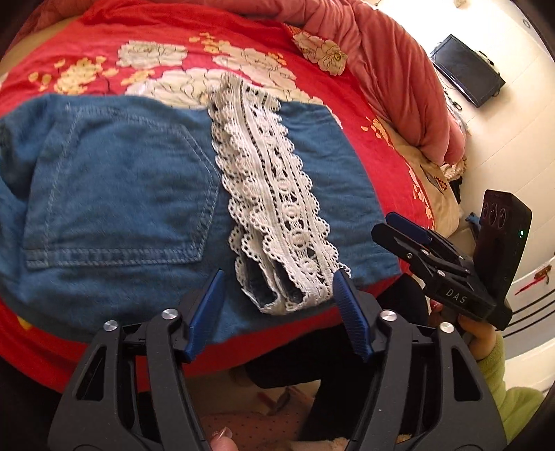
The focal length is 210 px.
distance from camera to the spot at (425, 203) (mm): 375
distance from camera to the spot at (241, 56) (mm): 298
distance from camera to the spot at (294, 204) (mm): 148
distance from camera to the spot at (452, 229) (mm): 580
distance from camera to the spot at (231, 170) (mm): 138
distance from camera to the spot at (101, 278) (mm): 65
